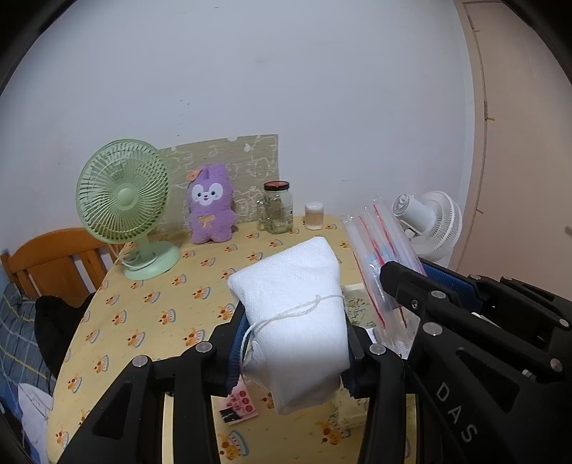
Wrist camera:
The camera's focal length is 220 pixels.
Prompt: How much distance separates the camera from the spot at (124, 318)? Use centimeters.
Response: Roughly 33cm.

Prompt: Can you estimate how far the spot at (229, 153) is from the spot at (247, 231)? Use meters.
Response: They're about 0.25m apart.

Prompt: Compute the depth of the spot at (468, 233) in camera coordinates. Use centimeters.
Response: The camera is 93cm from the spot at (468, 233).

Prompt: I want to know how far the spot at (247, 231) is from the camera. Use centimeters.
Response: Roughly 66cm.

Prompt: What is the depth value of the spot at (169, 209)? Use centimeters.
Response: Close to 62cm.

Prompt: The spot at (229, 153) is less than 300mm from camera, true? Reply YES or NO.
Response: NO.

